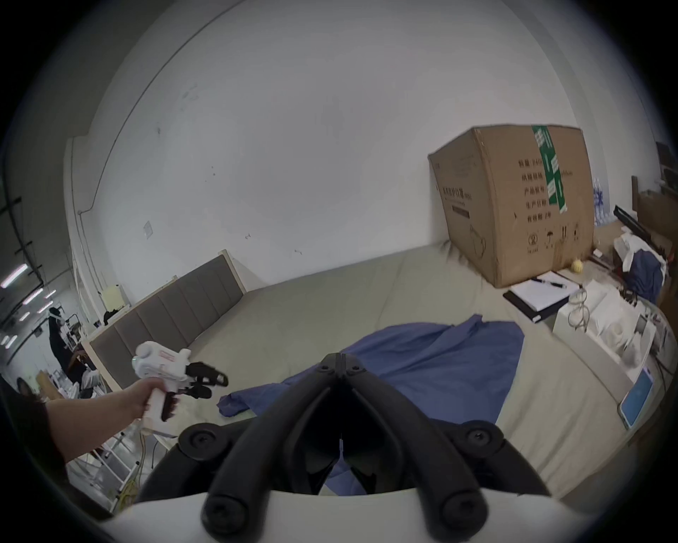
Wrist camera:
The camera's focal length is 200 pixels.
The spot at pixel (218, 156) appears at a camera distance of 109.3 centimetres.
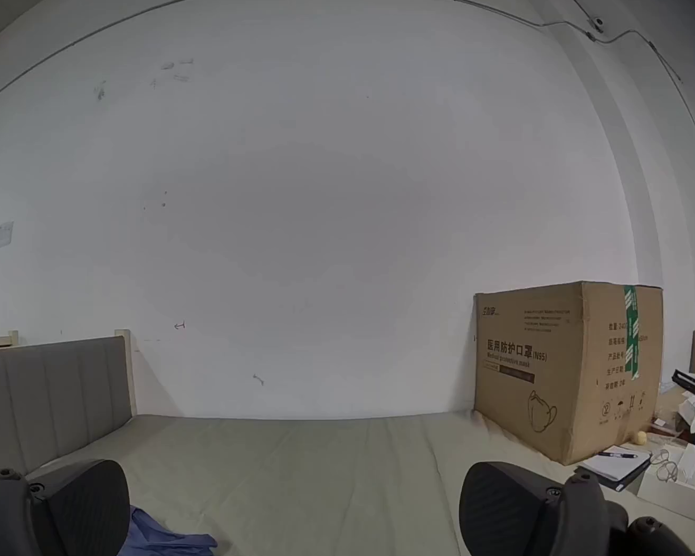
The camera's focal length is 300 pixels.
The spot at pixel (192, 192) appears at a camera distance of 109.9 centimetres.
